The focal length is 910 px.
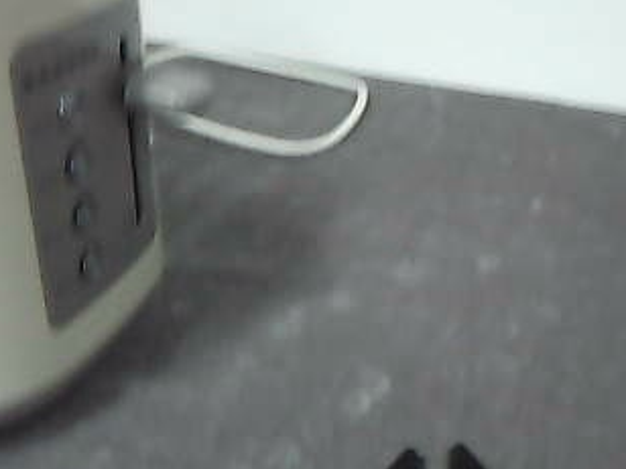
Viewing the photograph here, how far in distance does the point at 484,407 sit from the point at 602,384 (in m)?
0.059

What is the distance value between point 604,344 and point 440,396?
0.095 m

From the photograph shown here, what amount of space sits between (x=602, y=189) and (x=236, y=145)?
0.244 meters

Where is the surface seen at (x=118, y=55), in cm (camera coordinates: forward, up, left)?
(35.7, 6.7, 7.1)

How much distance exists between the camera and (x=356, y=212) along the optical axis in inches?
21.42

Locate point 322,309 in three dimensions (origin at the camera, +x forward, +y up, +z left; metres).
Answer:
(0.449, -0.037, -0.004)

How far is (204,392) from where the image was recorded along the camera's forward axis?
390 mm

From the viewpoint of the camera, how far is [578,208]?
554 mm

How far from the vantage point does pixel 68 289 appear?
35.2 centimetres

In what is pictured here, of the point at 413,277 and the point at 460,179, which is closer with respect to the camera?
the point at 413,277

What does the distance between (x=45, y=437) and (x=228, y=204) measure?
0.699 feet

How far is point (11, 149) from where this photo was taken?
311 millimetres

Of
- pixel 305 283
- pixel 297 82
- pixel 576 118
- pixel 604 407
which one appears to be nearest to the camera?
pixel 604 407

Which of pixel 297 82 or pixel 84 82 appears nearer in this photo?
pixel 84 82

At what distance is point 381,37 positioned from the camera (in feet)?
2.455

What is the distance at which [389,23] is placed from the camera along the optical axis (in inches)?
29.16

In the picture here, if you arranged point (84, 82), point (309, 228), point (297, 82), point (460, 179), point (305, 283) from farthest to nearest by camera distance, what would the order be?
point (297, 82), point (460, 179), point (309, 228), point (305, 283), point (84, 82)

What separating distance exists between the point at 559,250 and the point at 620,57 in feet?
0.835

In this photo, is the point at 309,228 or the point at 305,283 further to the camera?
the point at 309,228

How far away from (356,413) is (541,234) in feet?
0.649

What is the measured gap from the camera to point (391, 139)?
645 millimetres

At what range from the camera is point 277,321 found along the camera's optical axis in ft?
1.440

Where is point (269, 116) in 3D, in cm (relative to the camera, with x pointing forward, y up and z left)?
(67.1, 8.5, 3.1)
